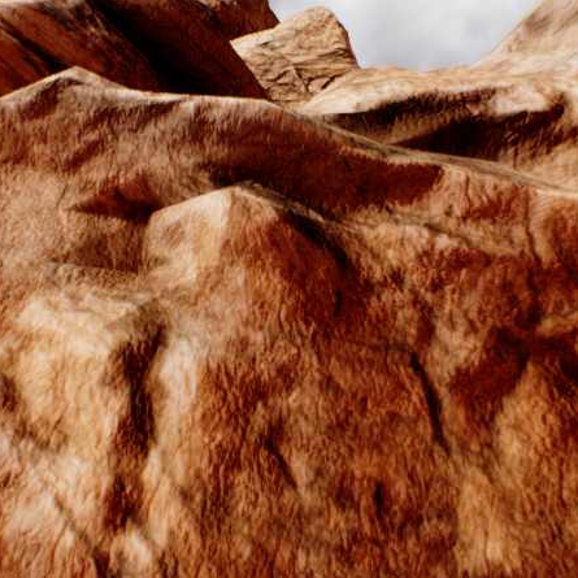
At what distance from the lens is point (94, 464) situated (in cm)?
324

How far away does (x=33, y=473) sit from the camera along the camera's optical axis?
3210 mm

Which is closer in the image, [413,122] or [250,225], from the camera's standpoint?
[250,225]

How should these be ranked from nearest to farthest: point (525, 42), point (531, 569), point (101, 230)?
point (531, 569) < point (101, 230) < point (525, 42)

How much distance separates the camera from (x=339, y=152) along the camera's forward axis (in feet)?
13.0

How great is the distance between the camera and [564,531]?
3.52 m

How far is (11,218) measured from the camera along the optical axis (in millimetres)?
4152

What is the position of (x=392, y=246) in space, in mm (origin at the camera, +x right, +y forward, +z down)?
(932, 3826, -411)

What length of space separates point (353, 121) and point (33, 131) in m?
3.63

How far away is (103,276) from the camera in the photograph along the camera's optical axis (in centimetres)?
407

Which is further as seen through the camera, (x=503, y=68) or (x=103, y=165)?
(x=503, y=68)

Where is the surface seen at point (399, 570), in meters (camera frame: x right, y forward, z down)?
(0.80, 3.35, 2.05)

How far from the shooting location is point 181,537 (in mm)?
3131

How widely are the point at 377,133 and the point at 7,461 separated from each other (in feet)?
14.7

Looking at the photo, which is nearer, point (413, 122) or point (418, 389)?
point (418, 389)

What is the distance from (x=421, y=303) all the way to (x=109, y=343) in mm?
2740

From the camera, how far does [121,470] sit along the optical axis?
10.6ft

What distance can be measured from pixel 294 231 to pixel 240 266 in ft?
1.88

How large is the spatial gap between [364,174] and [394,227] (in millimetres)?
587

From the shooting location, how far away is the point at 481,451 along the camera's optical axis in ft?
11.8

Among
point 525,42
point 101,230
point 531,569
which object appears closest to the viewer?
point 531,569

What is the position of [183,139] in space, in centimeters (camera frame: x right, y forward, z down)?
(-110, 412, -157)

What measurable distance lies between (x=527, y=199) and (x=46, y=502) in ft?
14.8
